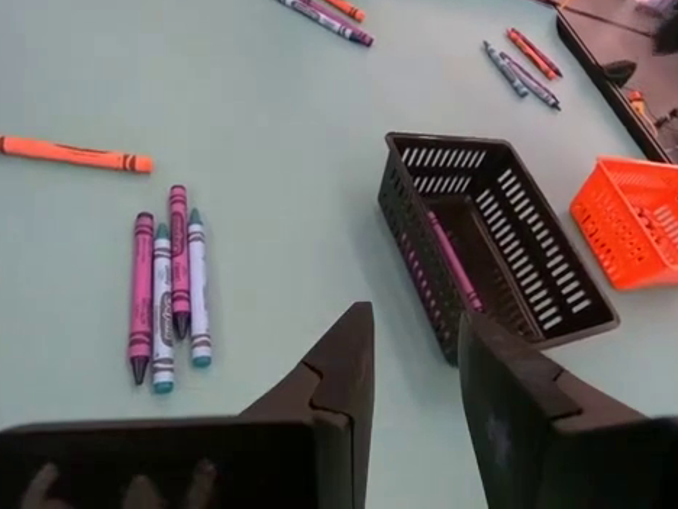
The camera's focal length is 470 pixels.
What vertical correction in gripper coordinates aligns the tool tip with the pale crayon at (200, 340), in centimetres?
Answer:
6.1 centimetres down
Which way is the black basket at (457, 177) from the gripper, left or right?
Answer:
Right
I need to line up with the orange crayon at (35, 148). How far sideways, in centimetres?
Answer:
18.8 centimetres to the left
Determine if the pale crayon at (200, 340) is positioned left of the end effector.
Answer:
Yes
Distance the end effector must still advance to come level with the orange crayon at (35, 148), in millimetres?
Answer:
145 millimetres
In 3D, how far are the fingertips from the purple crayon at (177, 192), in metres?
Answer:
0.199 metres
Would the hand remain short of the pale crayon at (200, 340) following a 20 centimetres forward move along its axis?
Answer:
No
